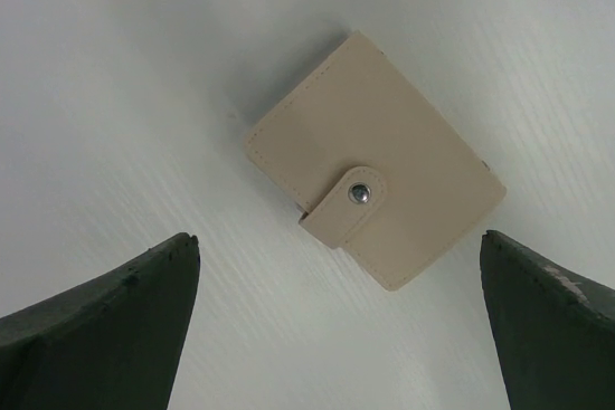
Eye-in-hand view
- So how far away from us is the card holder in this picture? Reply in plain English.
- From where the picture was taken, the card holder is about 21.5 cm away.
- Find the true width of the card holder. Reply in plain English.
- A grasp on the card holder requires a jaw opening of about 10.4 cm.
